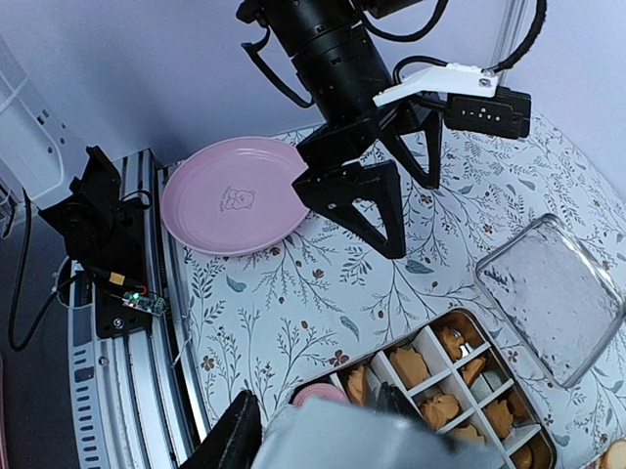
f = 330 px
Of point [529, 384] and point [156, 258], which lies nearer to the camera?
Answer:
point [529, 384]
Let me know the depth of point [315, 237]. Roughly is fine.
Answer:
about 388 mm
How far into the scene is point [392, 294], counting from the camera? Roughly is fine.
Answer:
about 341 mm
